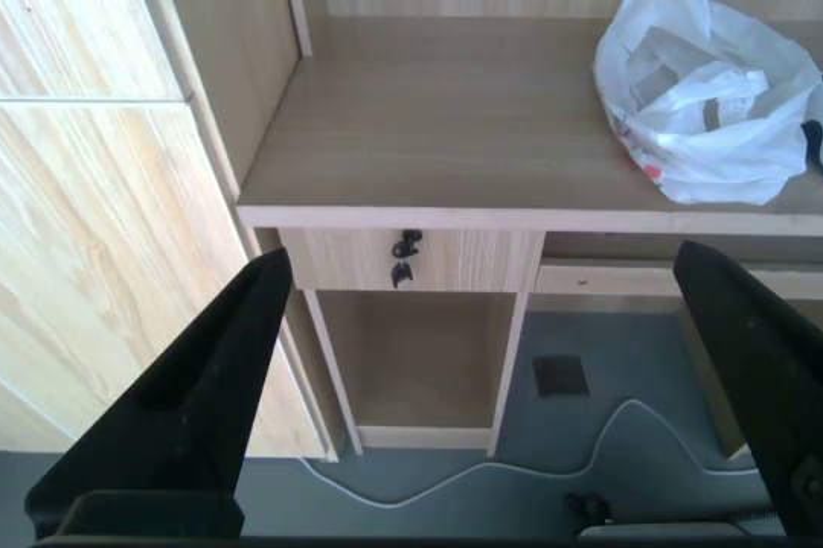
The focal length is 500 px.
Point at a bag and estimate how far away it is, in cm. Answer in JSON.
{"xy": [706, 82], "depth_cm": 44.7}
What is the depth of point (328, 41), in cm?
72.4
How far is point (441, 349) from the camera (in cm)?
106.3
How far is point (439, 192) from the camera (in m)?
0.518
